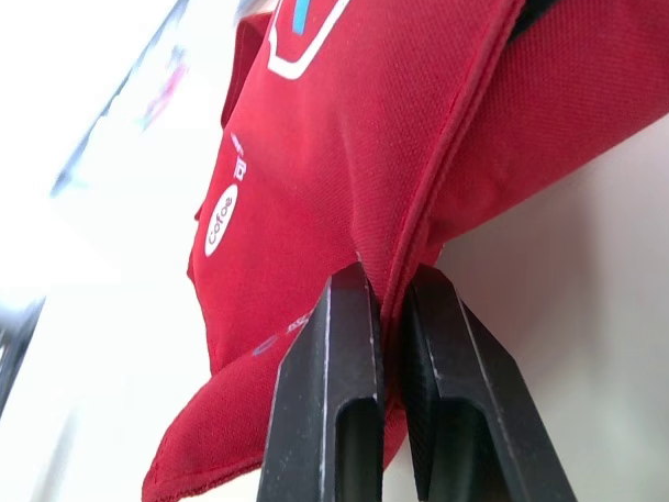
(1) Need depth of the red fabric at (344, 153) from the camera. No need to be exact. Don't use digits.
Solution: One hundred four millimetres
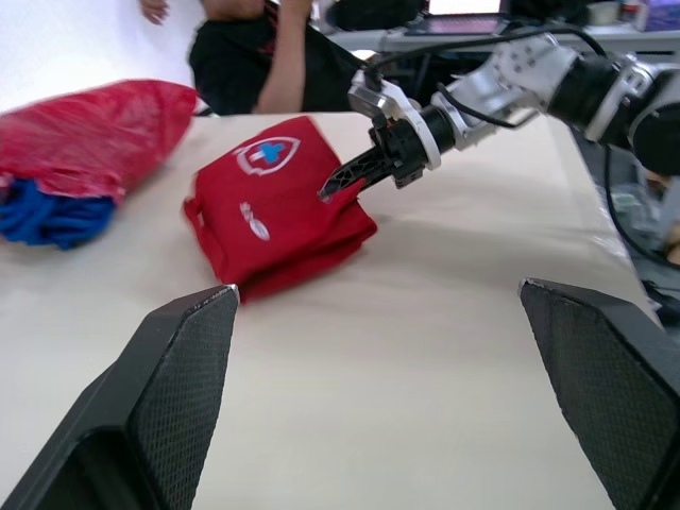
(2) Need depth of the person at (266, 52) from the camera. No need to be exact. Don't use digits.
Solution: Eight hundred ninety-eight millimetres
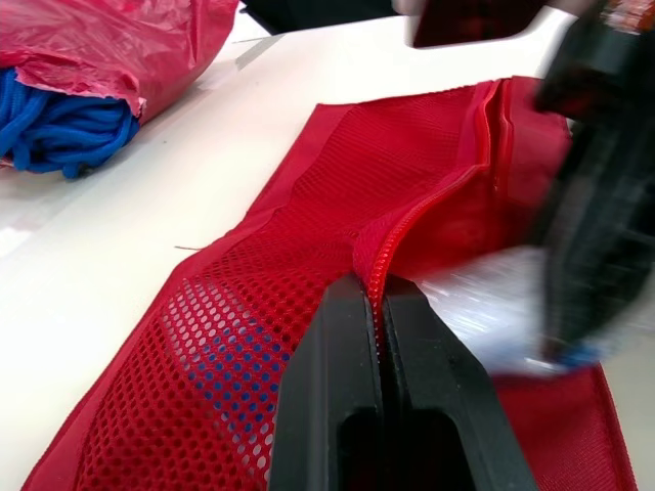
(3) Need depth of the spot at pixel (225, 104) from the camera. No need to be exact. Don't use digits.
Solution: Three hundred ninety-eight millimetres
